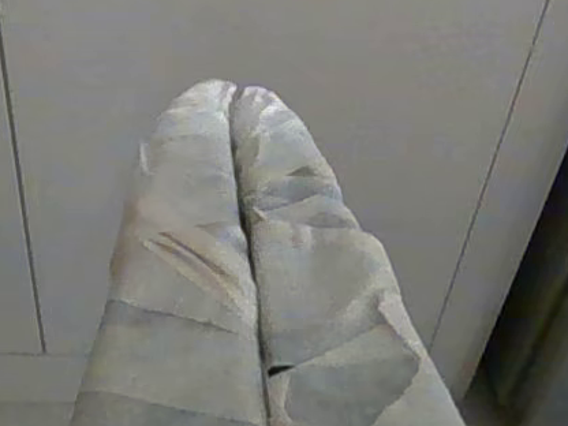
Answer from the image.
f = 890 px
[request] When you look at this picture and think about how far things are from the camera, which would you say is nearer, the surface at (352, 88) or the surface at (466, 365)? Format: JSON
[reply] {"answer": "surface at (352, 88)"}
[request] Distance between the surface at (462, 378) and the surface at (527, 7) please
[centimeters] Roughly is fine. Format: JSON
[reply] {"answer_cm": 62}
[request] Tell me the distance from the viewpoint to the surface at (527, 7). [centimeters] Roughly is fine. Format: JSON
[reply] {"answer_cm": 85}
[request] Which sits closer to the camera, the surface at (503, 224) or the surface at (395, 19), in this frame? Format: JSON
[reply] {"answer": "surface at (395, 19)"}
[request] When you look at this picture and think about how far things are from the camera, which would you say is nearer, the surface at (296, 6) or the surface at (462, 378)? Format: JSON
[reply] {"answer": "surface at (296, 6)"}
